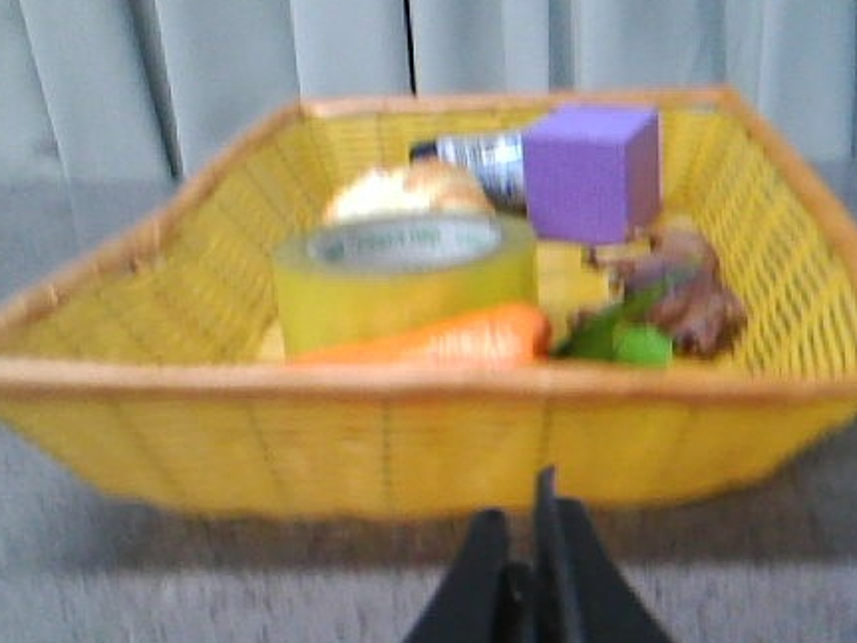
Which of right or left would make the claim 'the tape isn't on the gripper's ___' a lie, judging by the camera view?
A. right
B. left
B
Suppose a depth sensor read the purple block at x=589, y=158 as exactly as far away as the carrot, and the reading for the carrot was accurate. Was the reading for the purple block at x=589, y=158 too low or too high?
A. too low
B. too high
A
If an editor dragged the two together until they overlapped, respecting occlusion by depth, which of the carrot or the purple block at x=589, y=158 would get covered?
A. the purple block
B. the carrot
A
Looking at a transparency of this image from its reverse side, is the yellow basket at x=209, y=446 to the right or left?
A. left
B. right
B
